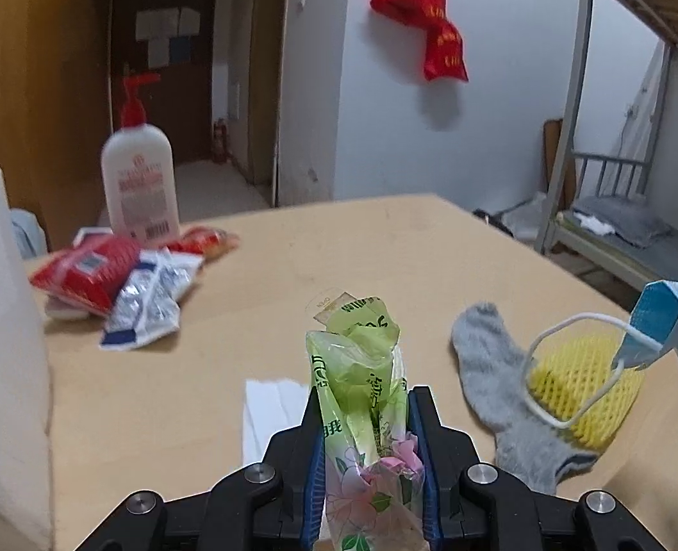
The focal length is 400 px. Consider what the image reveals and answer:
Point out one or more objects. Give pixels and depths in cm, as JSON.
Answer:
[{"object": "green plastic bag", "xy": [366, 396], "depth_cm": 10.8}]

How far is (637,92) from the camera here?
64.61 inches

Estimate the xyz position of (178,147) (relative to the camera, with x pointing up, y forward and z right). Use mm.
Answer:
(1325, 3698, -1666)

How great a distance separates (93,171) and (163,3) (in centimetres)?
193.4

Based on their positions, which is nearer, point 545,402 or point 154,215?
point 545,402

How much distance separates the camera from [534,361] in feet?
0.948

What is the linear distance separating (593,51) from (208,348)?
2705mm

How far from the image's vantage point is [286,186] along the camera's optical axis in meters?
2.319

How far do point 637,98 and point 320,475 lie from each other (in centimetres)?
258.7

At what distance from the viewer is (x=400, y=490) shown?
89mm

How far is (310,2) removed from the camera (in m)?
1.617

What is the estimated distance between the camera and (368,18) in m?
1.387

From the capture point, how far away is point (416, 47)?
152.7 cm

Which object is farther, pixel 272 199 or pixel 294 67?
pixel 272 199

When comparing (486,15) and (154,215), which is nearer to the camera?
(154,215)

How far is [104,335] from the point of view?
0.969ft

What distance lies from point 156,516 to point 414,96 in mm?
1849

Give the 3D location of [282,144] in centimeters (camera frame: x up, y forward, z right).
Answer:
(79.3, 228.8, -35.0)
